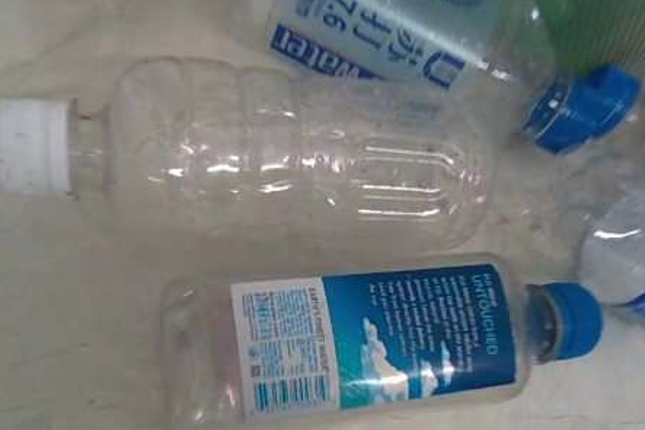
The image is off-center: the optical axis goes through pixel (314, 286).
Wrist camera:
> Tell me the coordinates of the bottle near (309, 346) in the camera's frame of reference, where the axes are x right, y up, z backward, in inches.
[-0.1, -0.7, -6.5]
